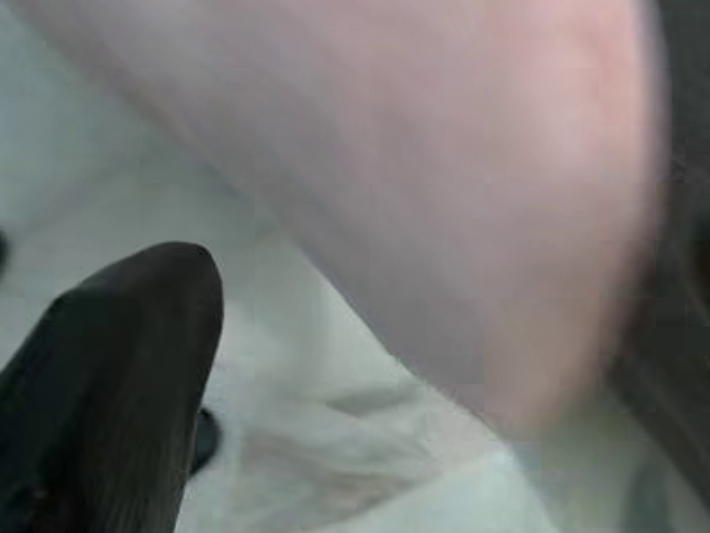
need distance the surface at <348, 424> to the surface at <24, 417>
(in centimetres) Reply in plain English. The distance separating the surface at <348, 424> and the surface at <24, 417> is roughly 65.9 cm.
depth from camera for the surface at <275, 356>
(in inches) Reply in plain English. Measured from the camera, the surface at <275, 356> is 27.7 in away.
